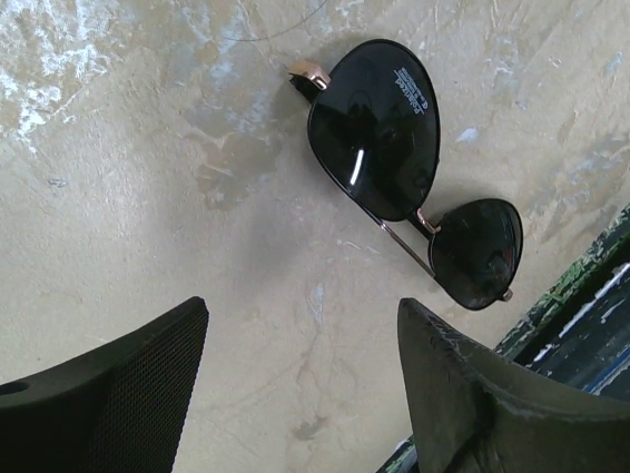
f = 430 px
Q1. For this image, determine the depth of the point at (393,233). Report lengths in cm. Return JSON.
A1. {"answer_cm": 19.9}

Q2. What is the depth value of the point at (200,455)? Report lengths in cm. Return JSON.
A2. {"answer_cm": 24.4}

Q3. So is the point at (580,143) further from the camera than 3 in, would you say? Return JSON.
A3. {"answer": true}

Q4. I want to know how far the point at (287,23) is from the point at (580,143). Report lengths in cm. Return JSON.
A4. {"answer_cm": 14.5}

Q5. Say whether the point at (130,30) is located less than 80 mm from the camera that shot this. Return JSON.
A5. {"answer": false}

